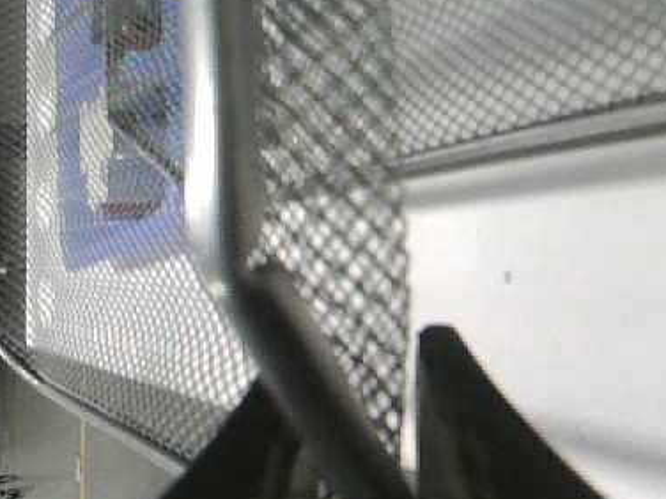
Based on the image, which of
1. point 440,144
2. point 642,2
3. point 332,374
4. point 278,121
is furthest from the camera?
point 440,144

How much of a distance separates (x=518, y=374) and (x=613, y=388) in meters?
0.03

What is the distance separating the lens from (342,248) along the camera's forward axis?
0.305ft

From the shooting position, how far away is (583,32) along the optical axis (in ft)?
0.64

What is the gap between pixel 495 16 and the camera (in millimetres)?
219

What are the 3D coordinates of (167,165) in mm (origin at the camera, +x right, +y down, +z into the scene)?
(-43, -22, 225)

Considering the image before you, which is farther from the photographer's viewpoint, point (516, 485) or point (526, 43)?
point (526, 43)

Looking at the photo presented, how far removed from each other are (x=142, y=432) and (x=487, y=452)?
149mm

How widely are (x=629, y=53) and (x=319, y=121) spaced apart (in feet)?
0.38

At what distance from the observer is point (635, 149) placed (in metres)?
0.18

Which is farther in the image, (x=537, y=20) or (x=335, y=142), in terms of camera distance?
(x=537, y=20)

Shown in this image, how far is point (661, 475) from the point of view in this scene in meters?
0.19

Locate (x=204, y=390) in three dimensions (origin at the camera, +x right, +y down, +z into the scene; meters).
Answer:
(-0.028, 0.031, 0.197)

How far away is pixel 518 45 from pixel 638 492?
0.11 m

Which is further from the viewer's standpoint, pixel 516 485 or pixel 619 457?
pixel 619 457

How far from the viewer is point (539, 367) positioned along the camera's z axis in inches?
8.46

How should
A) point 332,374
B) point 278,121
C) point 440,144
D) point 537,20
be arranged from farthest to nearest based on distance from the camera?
1. point 440,144
2. point 537,20
3. point 278,121
4. point 332,374

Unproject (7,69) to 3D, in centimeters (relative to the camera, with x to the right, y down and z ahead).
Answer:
(-10.6, -5.9, 28.5)

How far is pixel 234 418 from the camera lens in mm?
94

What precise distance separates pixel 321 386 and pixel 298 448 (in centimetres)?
2.5

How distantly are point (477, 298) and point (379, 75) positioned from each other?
0.14 metres

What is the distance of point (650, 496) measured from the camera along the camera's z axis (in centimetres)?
19.0

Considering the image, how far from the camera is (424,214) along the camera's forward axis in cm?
25.2
